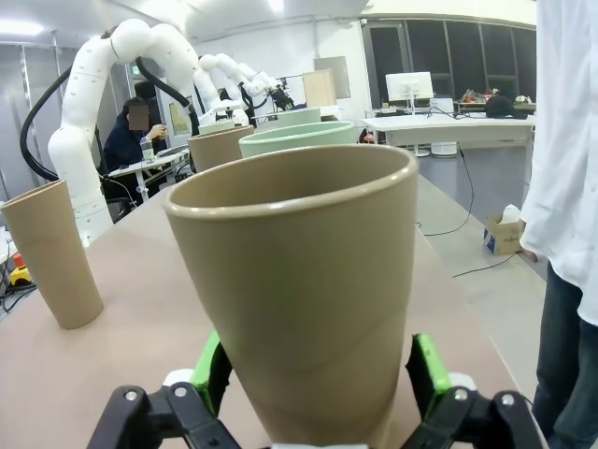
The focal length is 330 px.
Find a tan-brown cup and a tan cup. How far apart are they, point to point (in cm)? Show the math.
Tan-brown cup: at (295, 238), depth: about 7.8 cm
Tan cup: at (217, 149), depth: about 38.0 cm
Offset across the image: about 14.1 cm
Depth offset = 38.0 - 7.8 = 30.2 cm
Straight-line distance = sqrt(offset across the image^2 + depth offset^2) = sqrt(14.1^2 + 30.2^2) = 33.3 cm
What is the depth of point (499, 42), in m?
5.08
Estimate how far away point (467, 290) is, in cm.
168.3
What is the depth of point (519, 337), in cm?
125.9
